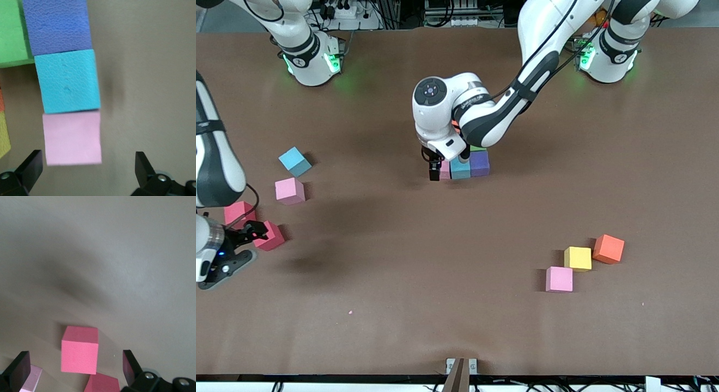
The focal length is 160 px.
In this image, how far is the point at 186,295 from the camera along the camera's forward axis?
30.2cm

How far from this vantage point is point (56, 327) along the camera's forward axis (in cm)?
30.8

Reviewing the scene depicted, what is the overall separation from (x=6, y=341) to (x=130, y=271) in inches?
11.21

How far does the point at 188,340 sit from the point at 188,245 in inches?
7.17

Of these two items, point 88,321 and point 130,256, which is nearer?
point 130,256

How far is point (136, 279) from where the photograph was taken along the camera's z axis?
0.29 m

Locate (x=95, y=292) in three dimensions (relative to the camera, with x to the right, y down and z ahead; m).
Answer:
(-0.005, -0.003, 0.295)

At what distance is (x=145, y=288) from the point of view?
0.30 m

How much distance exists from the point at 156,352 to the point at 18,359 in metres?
0.28

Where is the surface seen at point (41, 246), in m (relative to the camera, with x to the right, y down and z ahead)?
(-0.100, -0.084, 0.274)

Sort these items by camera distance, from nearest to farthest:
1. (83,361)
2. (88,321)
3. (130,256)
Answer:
(83,361) → (130,256) → (88,321)

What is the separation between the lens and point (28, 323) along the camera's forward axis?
304 millimetres

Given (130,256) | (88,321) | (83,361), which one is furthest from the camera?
(88,321)

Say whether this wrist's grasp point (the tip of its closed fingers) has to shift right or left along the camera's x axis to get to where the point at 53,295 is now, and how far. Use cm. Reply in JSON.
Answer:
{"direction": "left", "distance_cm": 6.2}

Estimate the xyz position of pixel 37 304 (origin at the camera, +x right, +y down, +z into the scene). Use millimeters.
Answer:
(-116, 20, 296)

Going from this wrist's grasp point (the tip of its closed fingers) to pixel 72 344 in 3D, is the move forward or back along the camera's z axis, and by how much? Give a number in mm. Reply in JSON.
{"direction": "forward", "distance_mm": 93}

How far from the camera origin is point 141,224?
0.27 m

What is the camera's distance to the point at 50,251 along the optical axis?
0.906 ft

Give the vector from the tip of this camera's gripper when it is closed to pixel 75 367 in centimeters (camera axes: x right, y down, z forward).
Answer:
(-1.6, 6.4, 10.1)

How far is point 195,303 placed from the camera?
0.31 m

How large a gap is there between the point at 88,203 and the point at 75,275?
0.402ft

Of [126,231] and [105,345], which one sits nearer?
[126,231]

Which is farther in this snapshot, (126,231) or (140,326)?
(140,326)

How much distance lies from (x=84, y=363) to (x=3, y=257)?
0.24 meters

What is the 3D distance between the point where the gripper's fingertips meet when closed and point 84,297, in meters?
0.14

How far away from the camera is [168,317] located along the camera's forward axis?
0.31m

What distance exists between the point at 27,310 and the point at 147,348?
25.1 cm
